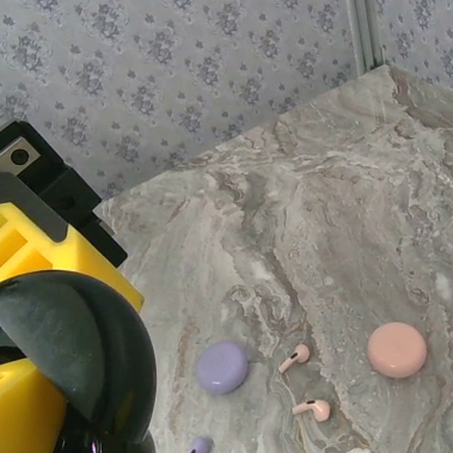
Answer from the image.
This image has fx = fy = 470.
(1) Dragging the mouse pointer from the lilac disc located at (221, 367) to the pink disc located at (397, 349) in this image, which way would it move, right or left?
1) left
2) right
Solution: 2
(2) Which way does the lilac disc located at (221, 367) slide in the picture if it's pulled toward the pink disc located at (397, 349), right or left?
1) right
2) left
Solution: 1
